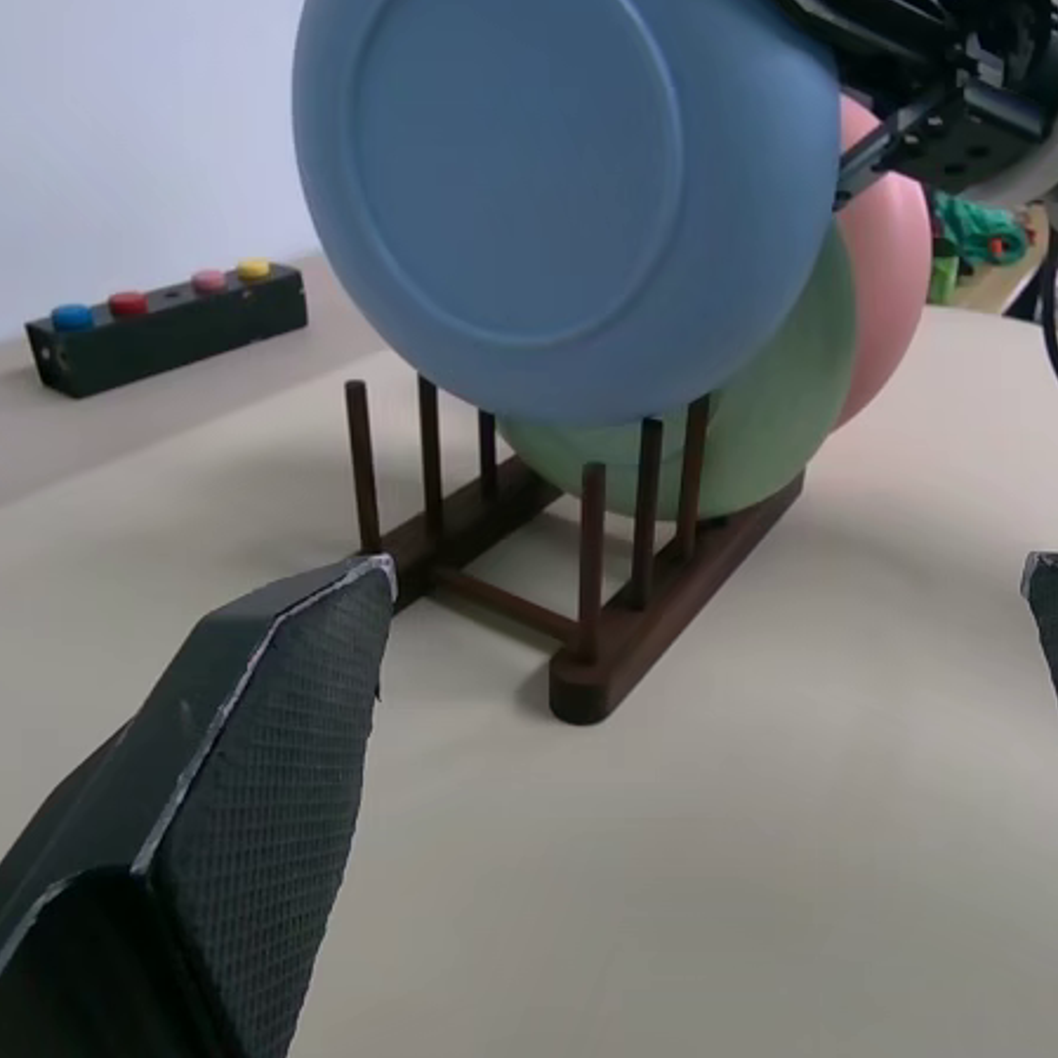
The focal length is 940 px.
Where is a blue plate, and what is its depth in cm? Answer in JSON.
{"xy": [569, 137], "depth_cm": 22.8}
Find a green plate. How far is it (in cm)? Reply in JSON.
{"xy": [774, 413], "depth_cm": 33.9}
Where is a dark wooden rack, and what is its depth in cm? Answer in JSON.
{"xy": [616, 637], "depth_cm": 31.7}
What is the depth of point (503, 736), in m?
0.298
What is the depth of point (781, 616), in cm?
36.5
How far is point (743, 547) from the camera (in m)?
0.385
